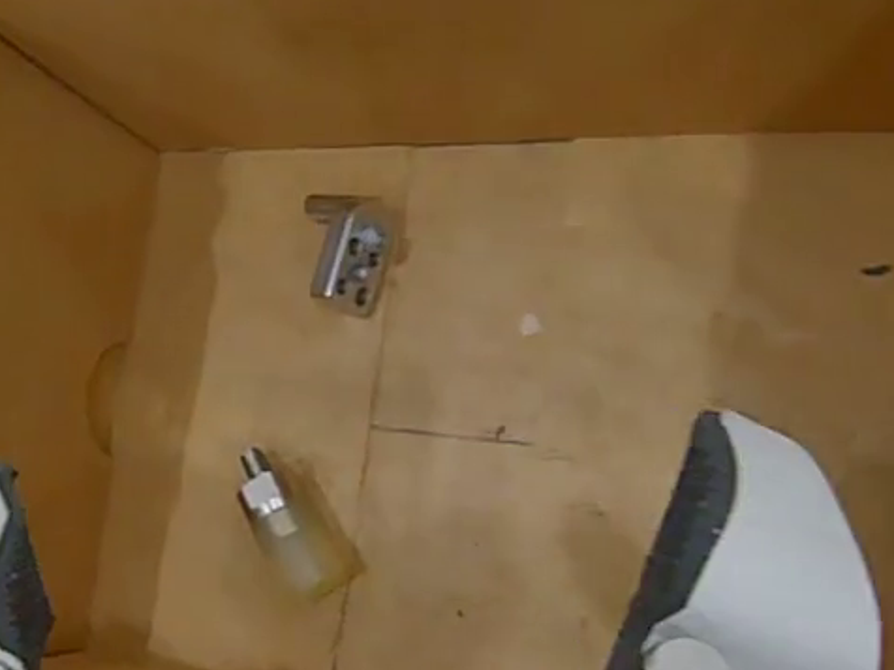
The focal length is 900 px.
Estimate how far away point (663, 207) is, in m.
0.299
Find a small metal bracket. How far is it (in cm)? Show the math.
Location: (346, 252)
Opposite edges: (351, 197), (351, 314)
Span in the image = 314 - 197 = 117 px
True span ≈ 4.1 cm
Distance = focal length * true span / span in the image = 900 * 4.1 / 117 = 31.5 cm
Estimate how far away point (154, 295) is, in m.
0.373
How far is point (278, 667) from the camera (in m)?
0.338
